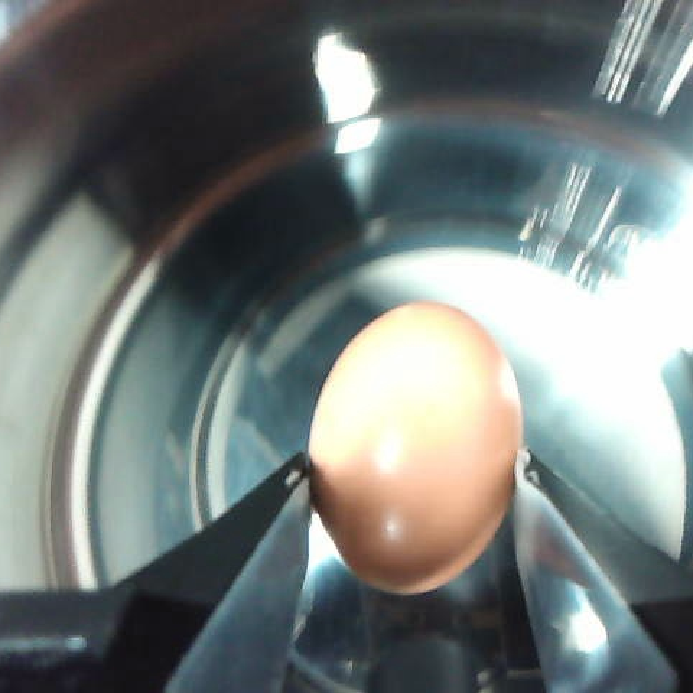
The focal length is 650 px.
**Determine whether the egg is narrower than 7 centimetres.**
yes

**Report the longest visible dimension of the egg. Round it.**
Best guess, 6 centimetres.

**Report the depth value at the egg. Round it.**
About 12 centimetres from the camera.

